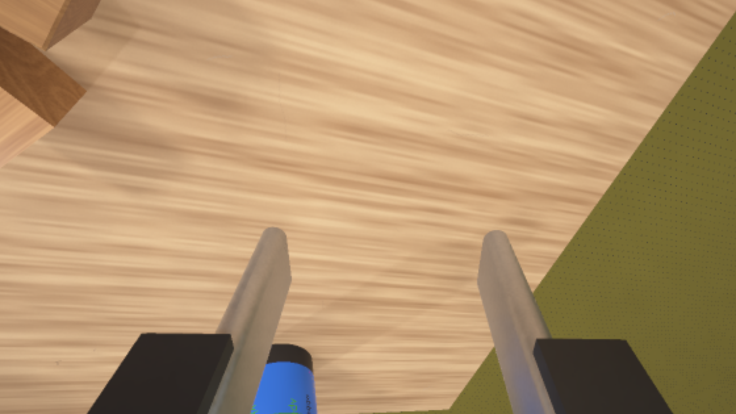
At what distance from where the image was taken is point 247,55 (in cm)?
18.2

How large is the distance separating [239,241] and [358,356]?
0.149 meters

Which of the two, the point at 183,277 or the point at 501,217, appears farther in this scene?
the point at 501,217

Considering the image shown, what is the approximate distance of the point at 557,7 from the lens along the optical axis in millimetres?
193

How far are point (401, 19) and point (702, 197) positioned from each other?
1.826 m

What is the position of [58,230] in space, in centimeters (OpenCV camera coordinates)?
(-15.5, 1.2, 21.6)

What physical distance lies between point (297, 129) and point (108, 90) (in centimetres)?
8.0

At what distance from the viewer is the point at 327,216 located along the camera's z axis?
0.243 metres

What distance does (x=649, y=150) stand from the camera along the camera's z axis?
1.325 m

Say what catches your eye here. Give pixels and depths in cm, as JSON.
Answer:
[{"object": "block", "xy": [9, 97], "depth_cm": 14.4}]

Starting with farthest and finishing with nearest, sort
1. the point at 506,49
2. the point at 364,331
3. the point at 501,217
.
the point at 364,331 > the point at 501,217 > the point at 506,49

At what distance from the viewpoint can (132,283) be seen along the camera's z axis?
245mm

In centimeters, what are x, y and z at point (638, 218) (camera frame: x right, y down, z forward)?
(100.9, 4.4, 152.0)

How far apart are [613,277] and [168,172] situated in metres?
1.910

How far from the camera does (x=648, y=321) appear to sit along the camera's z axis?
78.71 inches

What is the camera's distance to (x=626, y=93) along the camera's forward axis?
0.230m

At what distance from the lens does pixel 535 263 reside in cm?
30.6

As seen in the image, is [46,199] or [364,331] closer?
[46,199]
